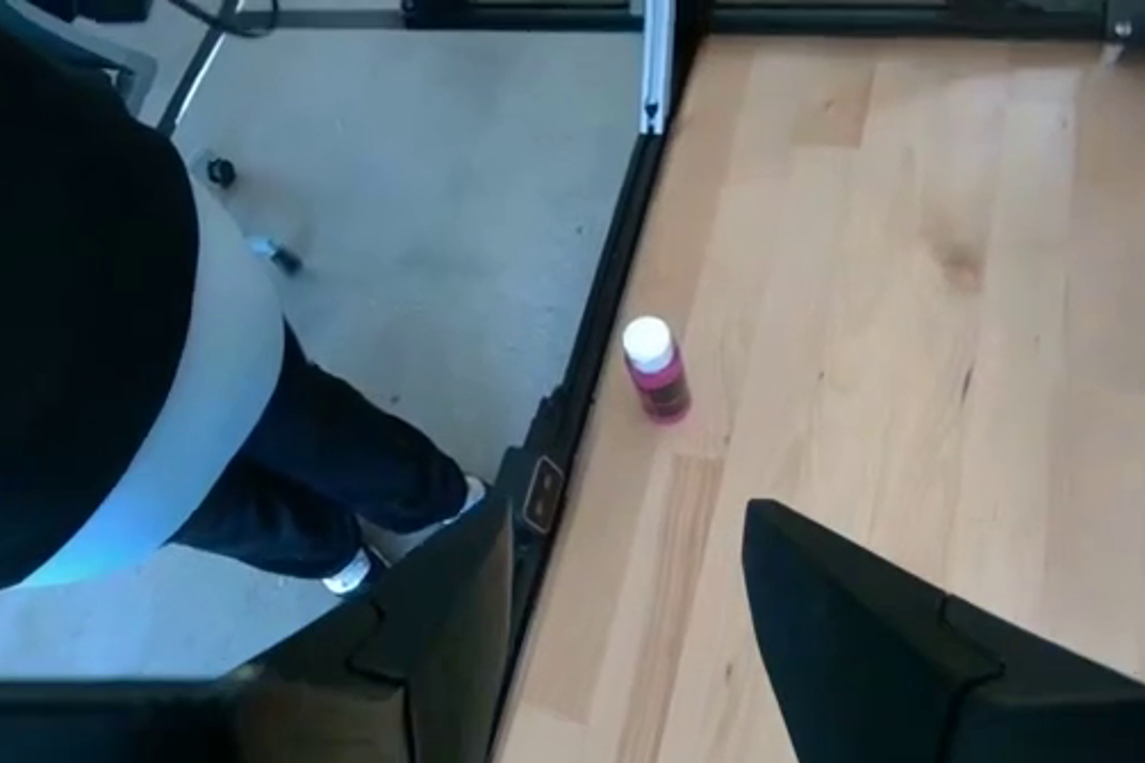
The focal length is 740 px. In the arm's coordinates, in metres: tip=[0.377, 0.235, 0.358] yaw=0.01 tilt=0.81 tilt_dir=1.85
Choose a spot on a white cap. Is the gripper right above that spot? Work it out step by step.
White cap: at (647, 340)
Where the gripper would land: (751, 677)
Error right in the picture ≈ -0.037 m
Error up in the picture ≈ 0.176 m
Picture right, in the arm's axes = (cos(yaw), sin(yaw)) = (cos(0.01), sin(0.01)) = (1.000, 0.010)
Picture up, in the arm's axes = (-sin(yaw), cos(yaw)) = (-0.010, 1.000)
Move = error right × picture right + error up × picture up = -0.037 × (1.000, 0.010) + 0.176 × (-0.010, 1.000) = (-0.039, 0.176) m
Goal = tip + move = (0.377, 0.235) + (-0.039, 0.176) = (0.338, 0.411) m
Length of the move = √((-0.039)² + 0.176²) = 0.180 m
Lined up (within 0.02 m)? 0.180 ≥ 0.02, so no
